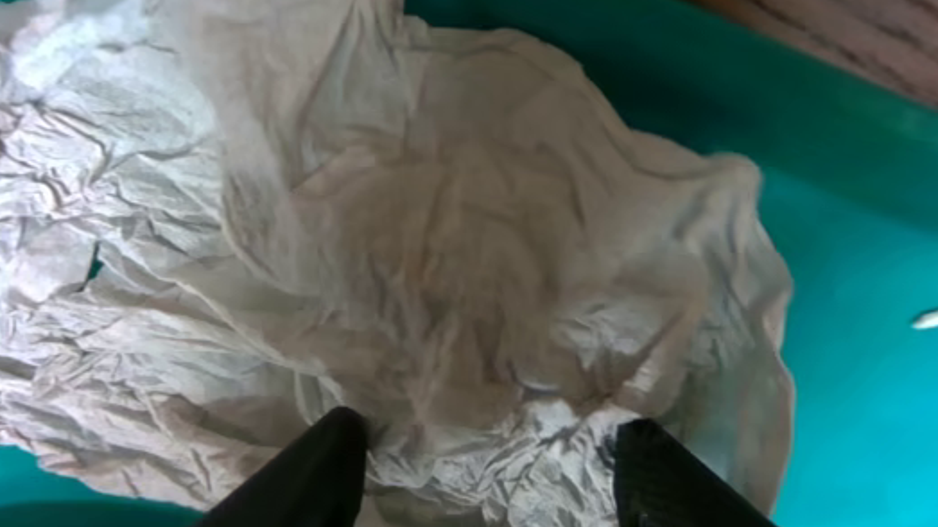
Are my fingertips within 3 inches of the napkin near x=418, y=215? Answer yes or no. Yes
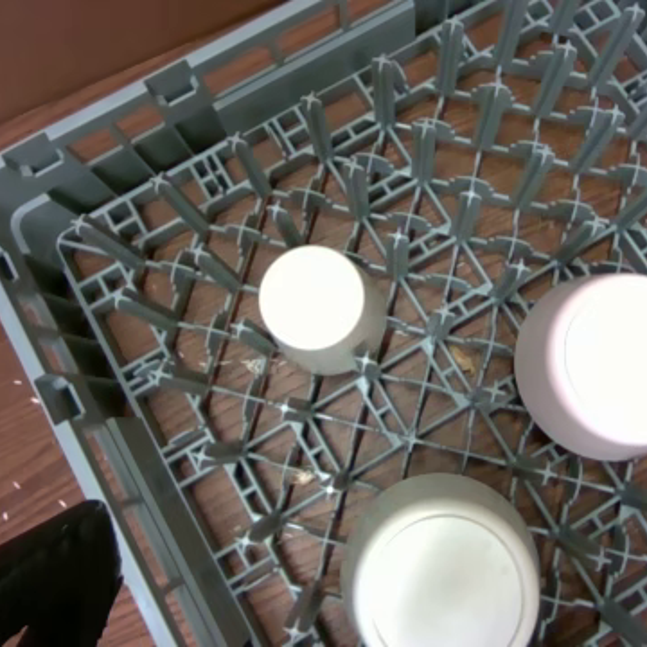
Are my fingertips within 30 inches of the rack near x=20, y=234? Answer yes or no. Yes
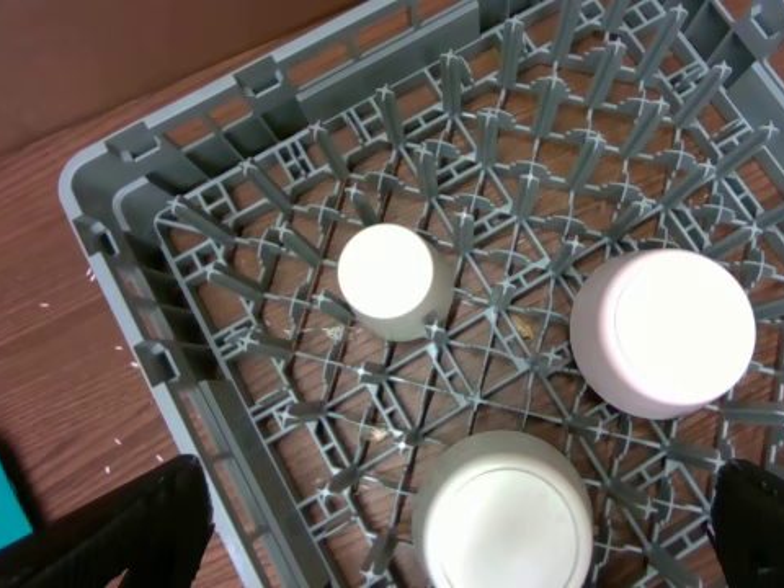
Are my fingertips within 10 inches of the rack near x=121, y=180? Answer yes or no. No
